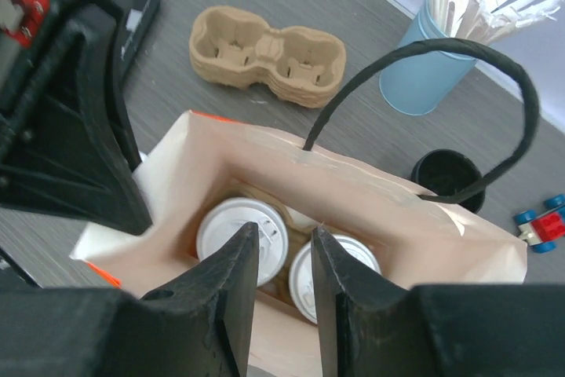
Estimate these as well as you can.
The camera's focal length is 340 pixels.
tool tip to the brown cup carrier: 0.371 m.
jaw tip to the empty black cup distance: 0.358 m.
